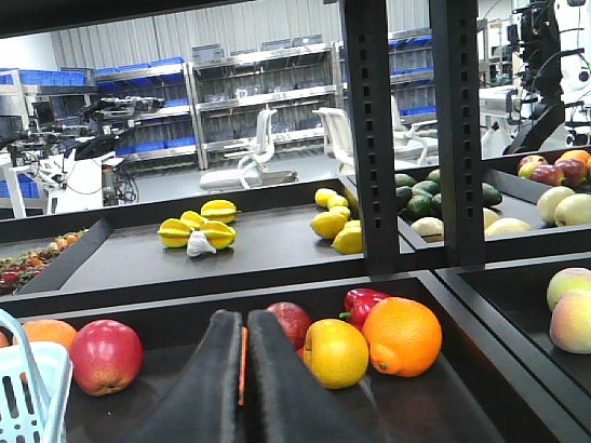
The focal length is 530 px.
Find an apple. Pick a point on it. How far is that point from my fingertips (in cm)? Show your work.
Where the fingertips would meet: pixel (248, 349), depth ≈ 12.0 cm
Apple: pixel (107, 353), depth ≈ 68.9 cm
Forward = object depth − fingertip depth = 68.9 − 12.0 = 56.9 cm
Right of the fingertips ≈ -18.2 cm
Down from the fingertips ≈ 14.7 cm
Total distance = √(forward² + right² + down²) = √(56.9² + (-18.2)² + 14.7²) = 61.5 cm
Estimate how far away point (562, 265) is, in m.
0.78
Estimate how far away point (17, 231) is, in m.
1.60
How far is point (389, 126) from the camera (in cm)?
78.1
